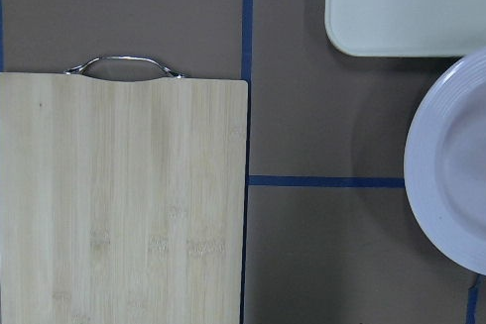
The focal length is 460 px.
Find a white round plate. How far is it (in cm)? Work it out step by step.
Pixel: (480, 218)
Endpoints: (476, 52), (476, 270)
Size in pixels = 270 - 52 = 218 px
Physical size ≈ 20.2 cm
Depth = focal length * physical size / size in pixels = 460 * 20.2 / 218 = 42.6 cm
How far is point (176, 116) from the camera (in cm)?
43.2
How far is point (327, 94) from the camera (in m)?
0.444
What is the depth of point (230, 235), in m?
0.451
